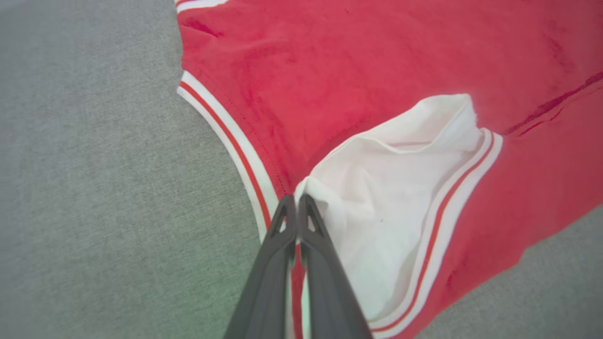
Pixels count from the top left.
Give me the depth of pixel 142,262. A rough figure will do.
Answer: 13 centimetres
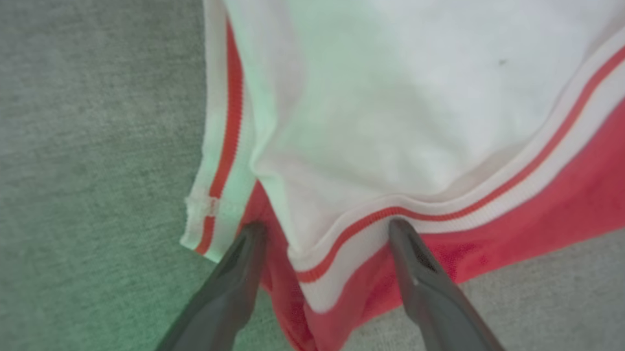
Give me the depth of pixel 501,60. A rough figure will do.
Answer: 8 centimetres
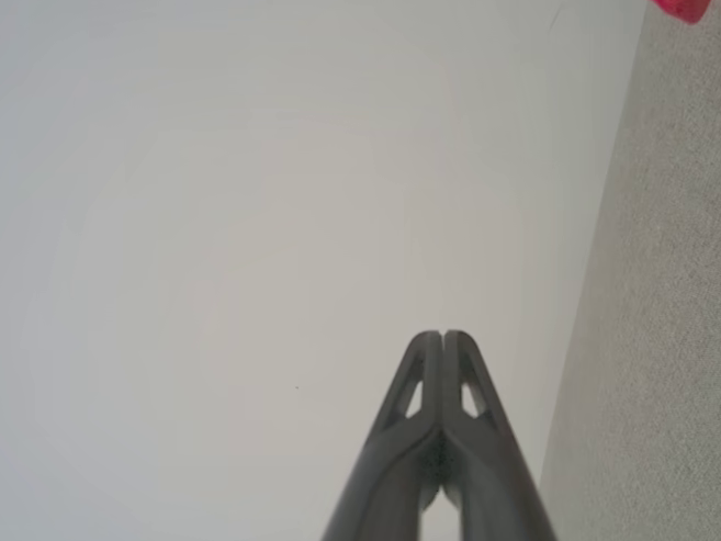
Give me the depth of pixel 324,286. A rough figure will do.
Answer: 62 centimetres
